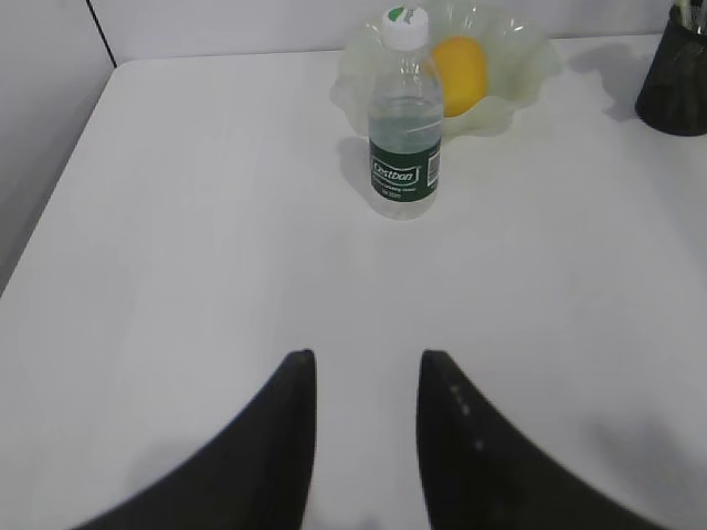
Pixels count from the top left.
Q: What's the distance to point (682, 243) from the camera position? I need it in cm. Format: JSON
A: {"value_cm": 44.3}
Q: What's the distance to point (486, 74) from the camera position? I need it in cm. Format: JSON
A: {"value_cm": 55.6}
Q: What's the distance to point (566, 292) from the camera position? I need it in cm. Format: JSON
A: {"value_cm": 41.7}
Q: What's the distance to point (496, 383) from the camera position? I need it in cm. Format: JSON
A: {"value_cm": 37.1}
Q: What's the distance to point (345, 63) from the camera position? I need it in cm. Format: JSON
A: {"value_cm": 56.6}
